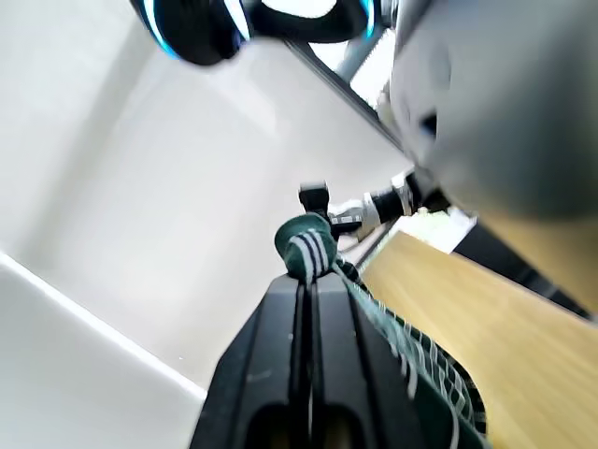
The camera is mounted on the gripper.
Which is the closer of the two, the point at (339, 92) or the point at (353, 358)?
the point at (353, 358)
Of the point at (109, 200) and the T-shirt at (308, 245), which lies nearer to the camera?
the T-shirt at (308, 245)
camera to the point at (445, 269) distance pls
56.9 cm
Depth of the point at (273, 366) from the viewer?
6.1 cm
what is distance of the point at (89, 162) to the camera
84.9 cm
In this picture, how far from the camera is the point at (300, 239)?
9.4 cm
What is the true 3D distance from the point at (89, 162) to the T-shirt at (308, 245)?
102.2 cm
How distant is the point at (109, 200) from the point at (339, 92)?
77.1 cm
